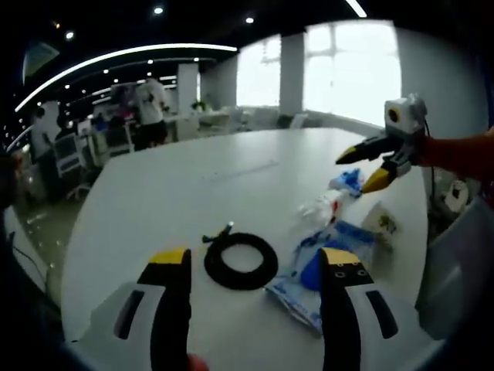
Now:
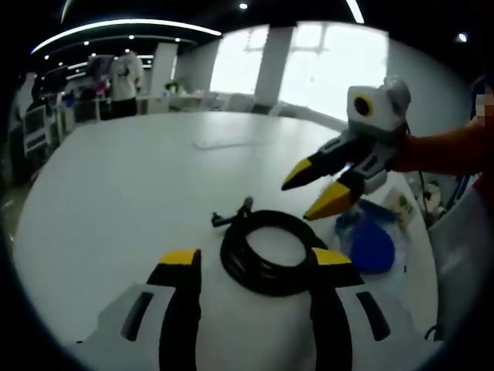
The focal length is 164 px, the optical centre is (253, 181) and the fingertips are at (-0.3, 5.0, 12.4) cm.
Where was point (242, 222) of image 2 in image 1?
[219, 242]
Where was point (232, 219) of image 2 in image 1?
[215, 238]
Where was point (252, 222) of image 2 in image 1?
[227, 242]
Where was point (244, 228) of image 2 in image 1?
[221, 246]
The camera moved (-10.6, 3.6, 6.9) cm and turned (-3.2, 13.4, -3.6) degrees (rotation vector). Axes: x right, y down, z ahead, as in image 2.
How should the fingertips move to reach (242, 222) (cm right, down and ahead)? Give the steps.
Same point in image 1: (219, 242)
Lens distortion: small
Corrected for the turn = (219, 242) rotated by (3.2, -13.4, 3.6) degrees = (173, 233)
Disparity in x = 173 - 242 = -69 px
Pixels from centre = 173 - 253 = -80 px
Depth = (focal length * move right - pixels from centre * move ahead) / disparity = (164 * (-10.6) - (-80) * 6.9) / (-69) = (-1738.4 - (-552)) / (-69) = -1186.4 / (-69) = 17.2 cm
Right of the camera = (x - centre x) * depth / focal length = (242 - 253) * 17.2 / 164 = -1.2 cm
Down from the camera = (y - centre y) * depth / focal length = (222 - 181) * 17.2 / 164 = 4.3 cm
Offset = (right, down, depth) - fingertips = (-1.2, 4.3, 17.2) - (-0.3, 5.0, 12.4) = (-0.9, -0.7, 4.8) cm
Between the fingers? no
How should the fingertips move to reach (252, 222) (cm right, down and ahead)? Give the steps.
Same point in image 1: (227, 242)
Lens distortion: small
Corrected for the turn = (227, 242) rotated by (3.2, -13.4, 3.6) degrees = (183, 233)
Disparity in x = 183 - 252 = -69 px
Pixels from centre = 183 - 253 = -70 px
Depth = (focal length * move right - pixels from centre * move ahead) / disparity = (164 * (-10.6) - (-70) * 6.9) / (-69) = (-1738.4 - (-483)) / (-69) = -1255.4 / (-69) = 18.2 cm
Right of the camera ≈ -0.2 cm
Down from the camera ≈ 4.7 cm
Offset = (right, down, depth) - fingertips = (-0.2, 4.7, 18.2) - (-0.3, 5.0, 12.4) = (0.1, -0.3, 5.8) cm
Between the fingers? no
